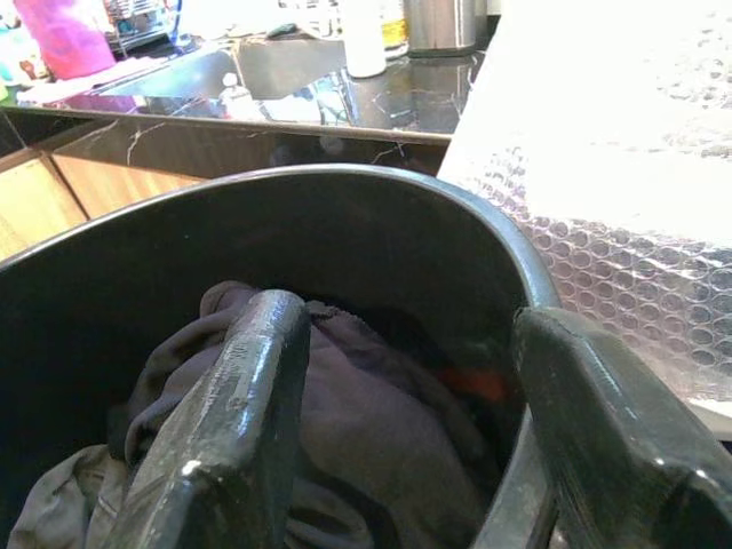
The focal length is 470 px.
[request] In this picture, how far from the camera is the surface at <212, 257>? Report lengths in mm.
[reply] 296 mm.
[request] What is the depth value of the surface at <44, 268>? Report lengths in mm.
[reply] 265 mm.
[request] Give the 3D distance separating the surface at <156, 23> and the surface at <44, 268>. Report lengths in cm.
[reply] 125.0 cm.
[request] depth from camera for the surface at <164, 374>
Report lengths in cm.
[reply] 24.3 cm.
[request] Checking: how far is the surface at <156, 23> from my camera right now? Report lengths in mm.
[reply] 1245 mm.
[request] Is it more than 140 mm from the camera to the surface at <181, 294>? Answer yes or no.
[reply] Yes.
